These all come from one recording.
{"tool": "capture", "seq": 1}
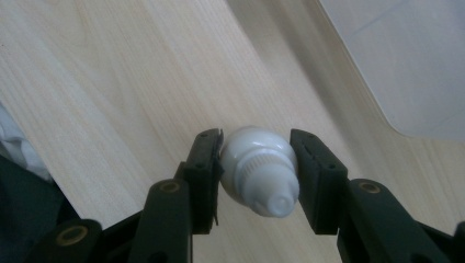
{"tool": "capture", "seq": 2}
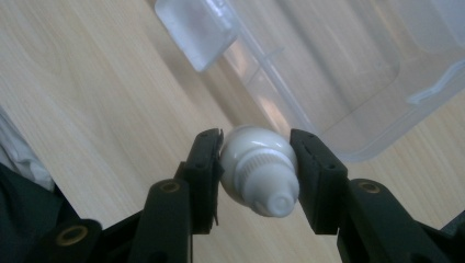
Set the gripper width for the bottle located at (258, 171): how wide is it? In reality, the bottle located at (258, 171) is 1 inch wide.
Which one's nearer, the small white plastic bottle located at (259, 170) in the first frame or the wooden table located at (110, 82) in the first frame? The small white plastic bottle located at (259, 170) in the first frame and the wooden table located at (110, 82) in the first frame differ in depth, and the closer of them is the small white plastic bottle.
